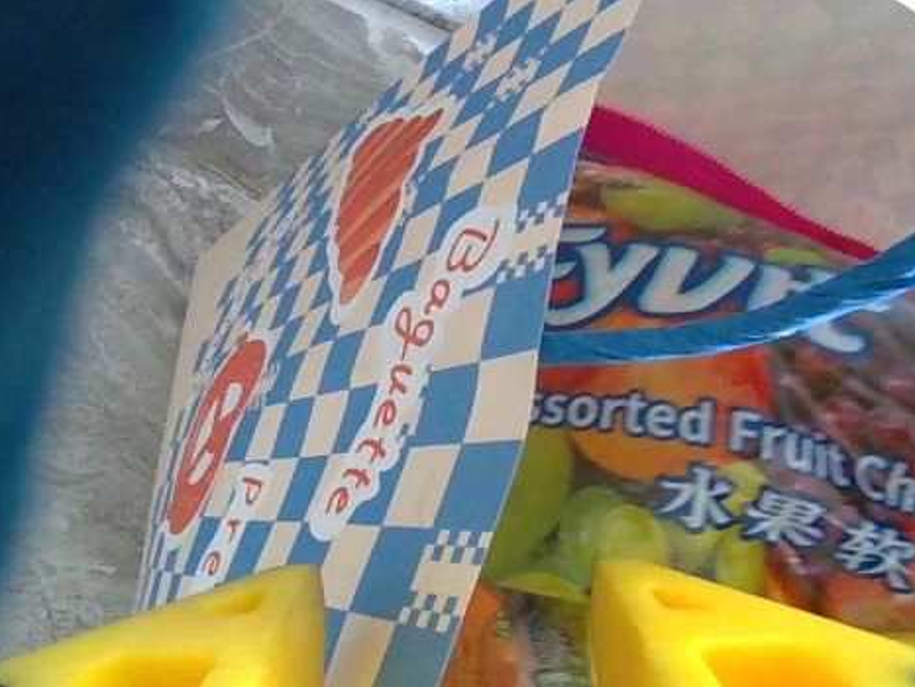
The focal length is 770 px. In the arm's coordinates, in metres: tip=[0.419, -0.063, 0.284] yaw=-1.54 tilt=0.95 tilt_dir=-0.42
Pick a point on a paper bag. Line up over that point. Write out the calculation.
Paper bag: at (348, 419)
Where the gripper would land: (443, 603)
Offset right in the picture ≈ 0.004 m
Offset up in the picture ≈ 0.033 m
Picture right, in the arm's axes = (cos(yaw), sin(yaw)) = (cos(-1.54), sin(-1.54)) = (0.031, -1.000)
Picture up, in the arm's axes = (-sin(yaw), cos(yaw)) = (1.000, 0.031)
Move = offset right × picture right + offset up × picture up = 0.004 × (0.031, -1.000) + 0.033 × (1.000, 0.031) = (0.033, -0.003) m
Goal = tip + move = (0.419, -0.063) + (0.033, -0.003) = (0.452, -0.066) m
Distance to move = √(0.033² + (-0.003)²) = 0.033 m
Lined up already (within 0.02 m)? 0.033 ≥ 0.02, so no
